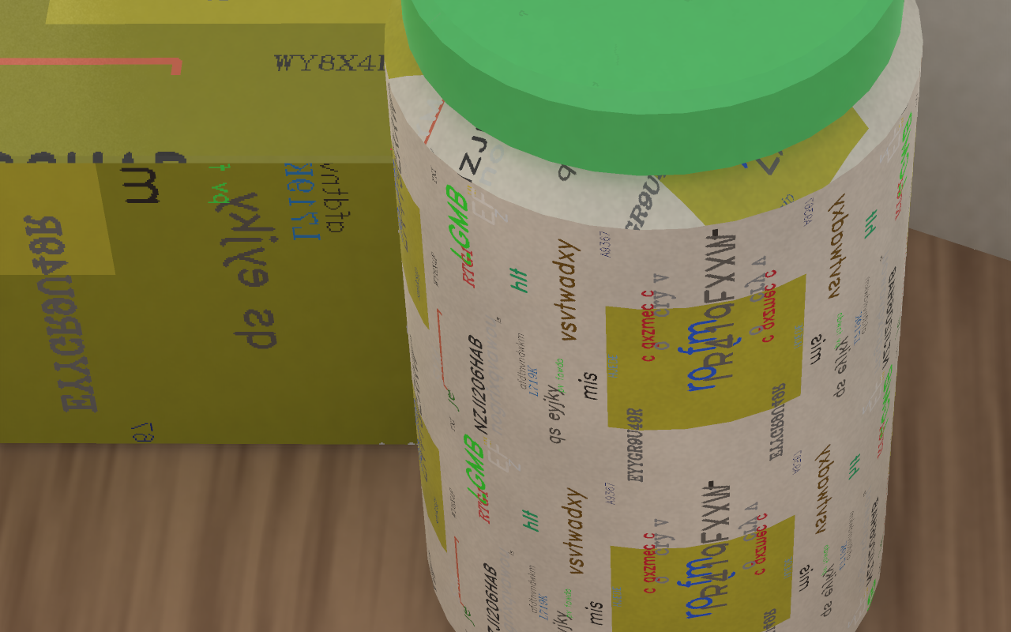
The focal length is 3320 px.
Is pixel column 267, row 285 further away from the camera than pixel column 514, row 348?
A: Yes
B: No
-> A: Yes
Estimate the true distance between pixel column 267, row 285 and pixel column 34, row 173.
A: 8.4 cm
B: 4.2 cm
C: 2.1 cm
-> B: 4.2 cm
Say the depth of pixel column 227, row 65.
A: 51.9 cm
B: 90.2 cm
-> A: 51.9 cm
